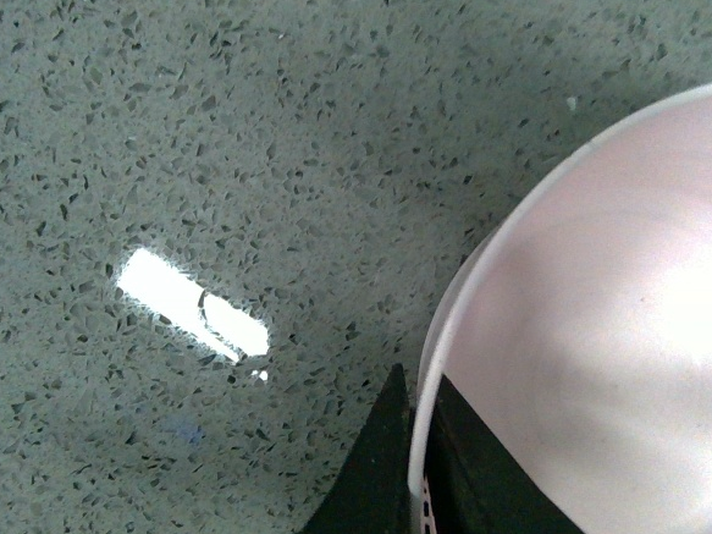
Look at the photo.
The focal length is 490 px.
camera to the spot at (308,270) distance pls

approx. 0.113m

I want to know how far the spot at (264,139) is from the camera.

approx. 0.110m

Tell me the distance from the camera to the spot at (592,440).

approx. 0.119m

